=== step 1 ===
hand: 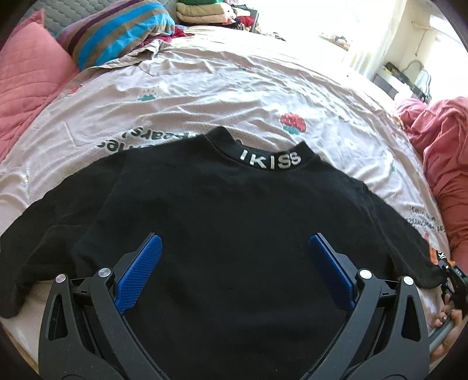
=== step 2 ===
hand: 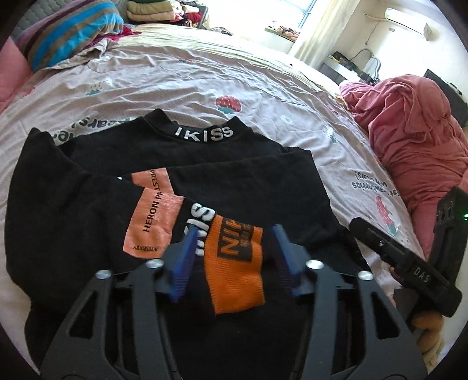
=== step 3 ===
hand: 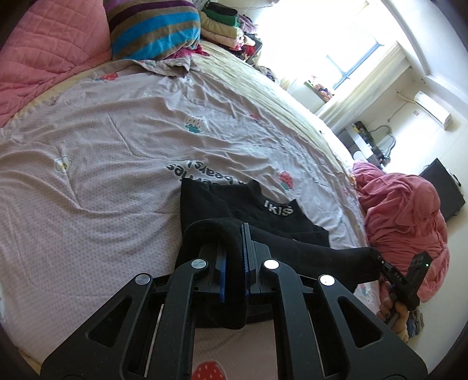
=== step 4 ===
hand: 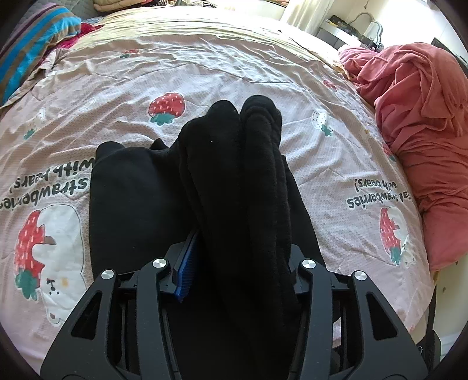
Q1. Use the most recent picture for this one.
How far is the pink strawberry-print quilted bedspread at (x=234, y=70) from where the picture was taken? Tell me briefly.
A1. The pink strawberry-print quilted bedspread at (x=234, y=70) sits about 33.1 cm away.

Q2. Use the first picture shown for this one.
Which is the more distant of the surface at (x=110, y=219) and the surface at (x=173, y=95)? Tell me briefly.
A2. My answer is the surface at (x=173, y=95).

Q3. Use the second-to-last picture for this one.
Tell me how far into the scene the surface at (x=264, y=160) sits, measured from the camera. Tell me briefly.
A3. 48.0 cm from the camera.

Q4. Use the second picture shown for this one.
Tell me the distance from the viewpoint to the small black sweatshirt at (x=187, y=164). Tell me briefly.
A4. The camera is 21.5 cm from the small black sweatshirt at (x=187, y=164).

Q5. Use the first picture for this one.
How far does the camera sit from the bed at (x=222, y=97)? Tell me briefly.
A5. Around 31.8 cm.

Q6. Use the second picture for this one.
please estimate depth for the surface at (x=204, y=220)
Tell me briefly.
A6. Roughly 15.7 cm from the viewpoint.

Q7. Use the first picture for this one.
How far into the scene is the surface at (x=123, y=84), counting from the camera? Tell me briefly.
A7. Approximately 30.0 cm.

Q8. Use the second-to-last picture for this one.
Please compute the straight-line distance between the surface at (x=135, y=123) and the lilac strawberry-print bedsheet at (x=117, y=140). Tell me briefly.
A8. I get 6.1 cm.

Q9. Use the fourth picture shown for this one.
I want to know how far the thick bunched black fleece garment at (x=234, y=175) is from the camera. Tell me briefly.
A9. It's roughly 10.2 cm from the lens.

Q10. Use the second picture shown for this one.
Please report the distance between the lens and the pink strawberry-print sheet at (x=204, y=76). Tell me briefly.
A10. 39.9 cm from the camera.

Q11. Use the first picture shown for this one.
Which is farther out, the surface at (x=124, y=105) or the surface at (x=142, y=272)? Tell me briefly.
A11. Looks like the surface at (x=124, y=105).

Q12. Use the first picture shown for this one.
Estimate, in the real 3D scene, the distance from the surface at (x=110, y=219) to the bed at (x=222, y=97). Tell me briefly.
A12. Around 28.6 cm, point to point.

